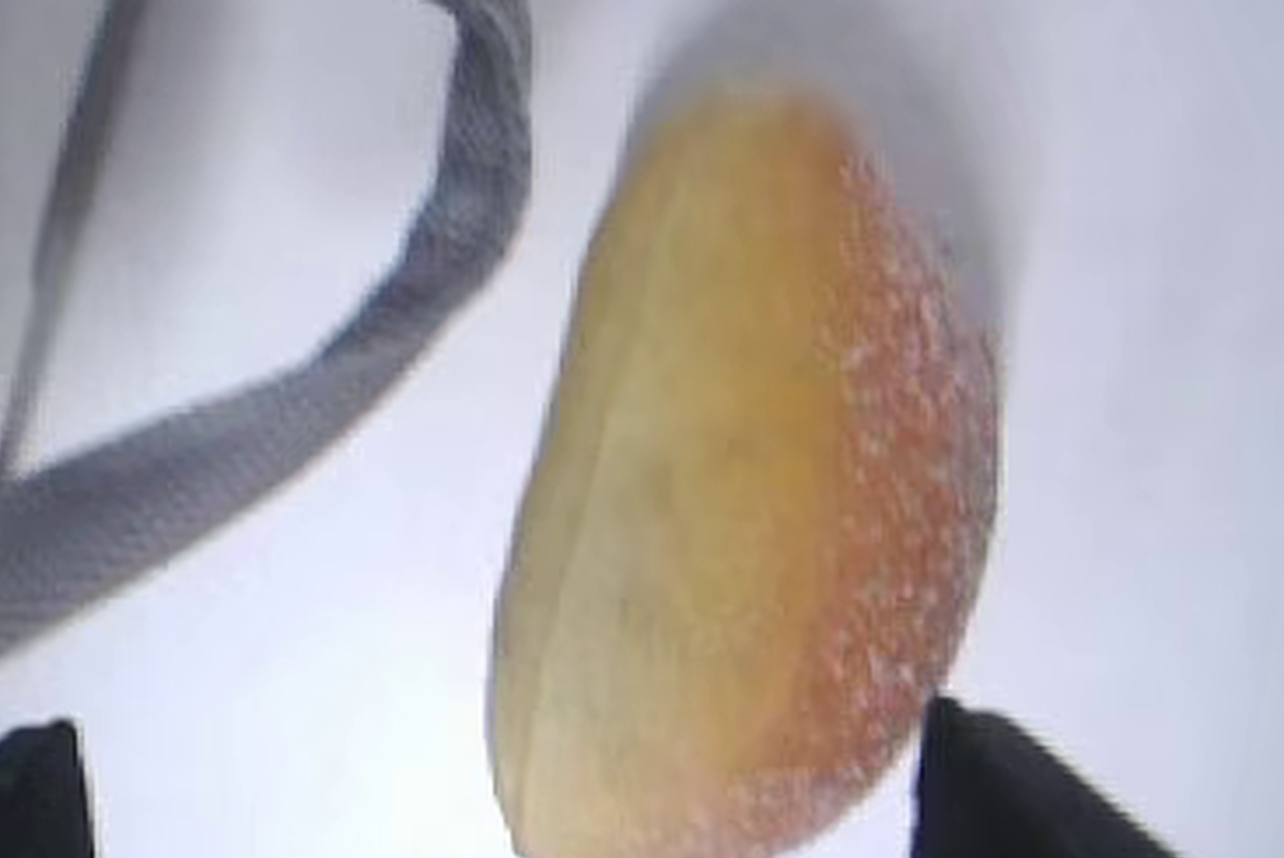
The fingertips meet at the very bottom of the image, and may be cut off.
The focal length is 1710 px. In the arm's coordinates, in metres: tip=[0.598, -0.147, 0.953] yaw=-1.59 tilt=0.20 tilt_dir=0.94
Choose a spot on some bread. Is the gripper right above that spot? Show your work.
Bread: at (750, 492)
Going straight down, the gripper lands at: (614, 437)
Gap right in the picture ≈ 0.018 m
Gap up in the picture ≈ -0.006 m
Picture right, in the arm's axes = (cos(yaw), sin(yaw)) = (cos(-1.59), sin(-1.59)) = (-0.019, -1.000)
Picture up, in the arm's axes = (-sin(yaw), cos(yaw)) = (1.000, -0.019)
Move = gap right × picture right + gap up × picture up = 0.018 × (-0.019, -1.000) + (-0.006) × (1.000, -0.019) = (-0.006, -0.018) m
Target = tip + move = (0.598, -0.147) + (-0.006, -0.018) = (0.592, -0.165) m
Length of the move = √((-0.006)² + (-0.018)²) = 0.019 m
Lined up (within 0.02 m)? 0.019 < 0.02, so yes
